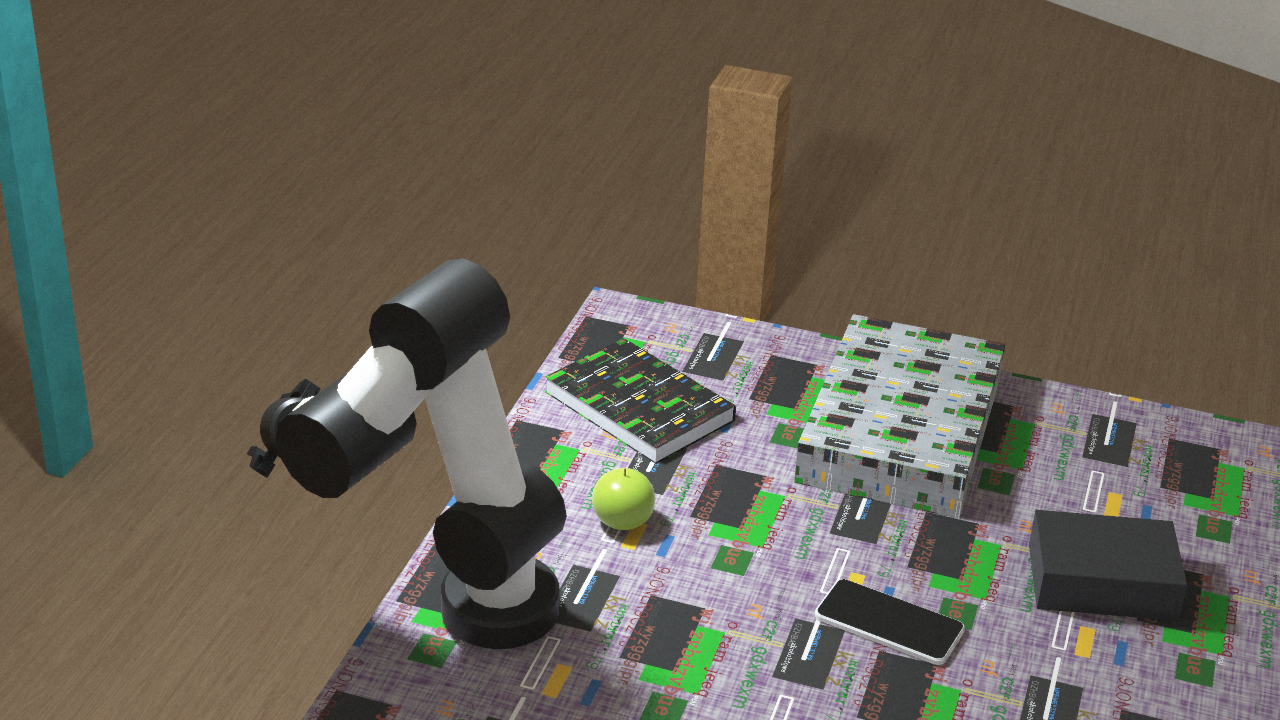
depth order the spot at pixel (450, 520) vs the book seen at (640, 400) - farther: book seen at (640, 400)
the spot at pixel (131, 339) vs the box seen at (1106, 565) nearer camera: box seen at (1106, 565)
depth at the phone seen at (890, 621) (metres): 2.0
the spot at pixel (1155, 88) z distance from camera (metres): 4.6
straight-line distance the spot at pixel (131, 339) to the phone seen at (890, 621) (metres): 2.0
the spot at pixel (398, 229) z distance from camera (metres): 3.9
